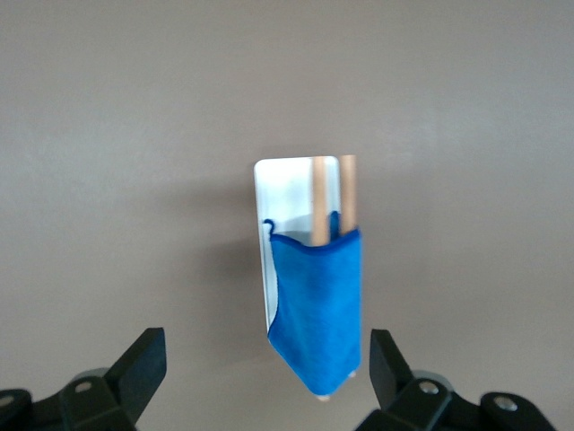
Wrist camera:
Prompt: What is the two-direction offset between the gripper axis and the rods? A rough figure will do.
Response: 7 cm to the right; 8 cm up

Prompt: The towel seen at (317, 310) is on the left or the right of the end effector?
Response: right

Prompt: What's the approach distance from the fingertips to the towel? A rough figure will do.
Response: approx. 17 cm

